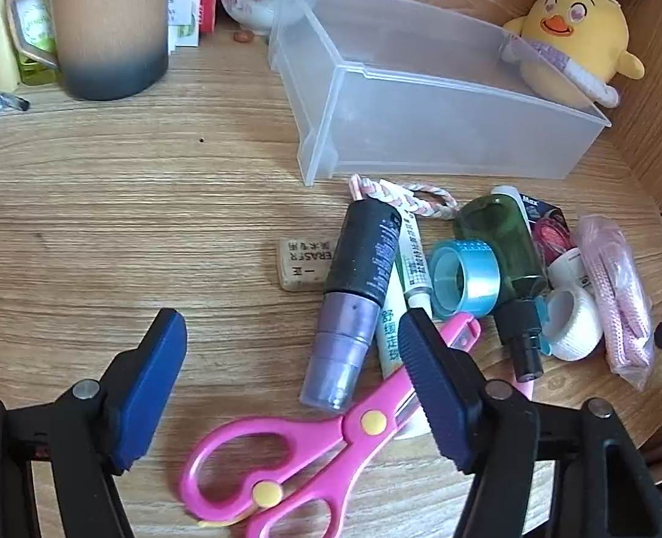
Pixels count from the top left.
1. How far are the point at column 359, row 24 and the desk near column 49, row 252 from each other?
29.4 cm.
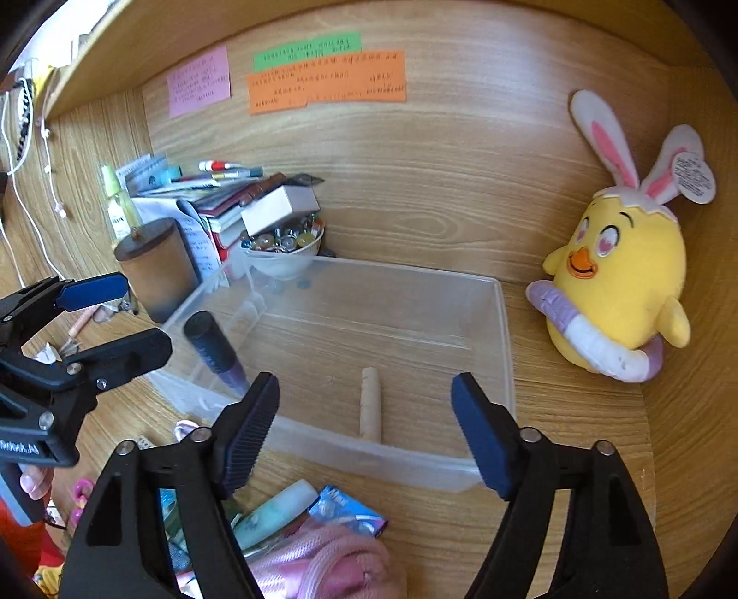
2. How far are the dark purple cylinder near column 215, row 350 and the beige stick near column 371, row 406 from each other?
12.6 cm.
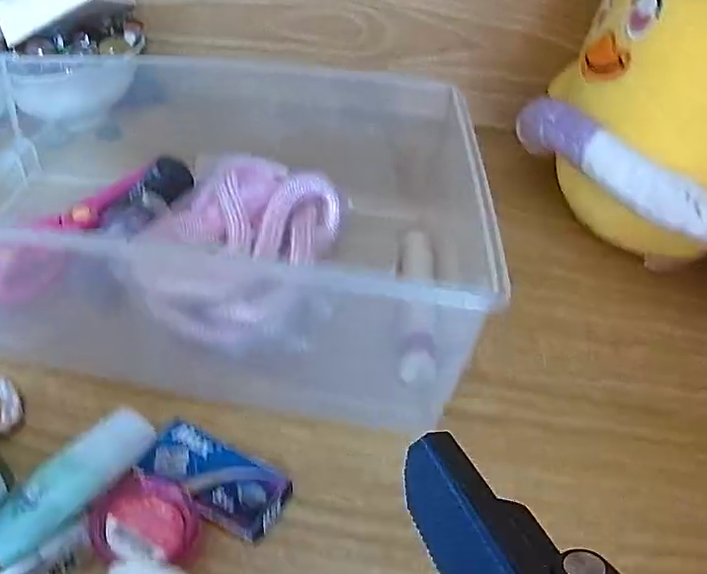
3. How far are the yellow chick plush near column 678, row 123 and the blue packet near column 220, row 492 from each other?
25.0 cm.
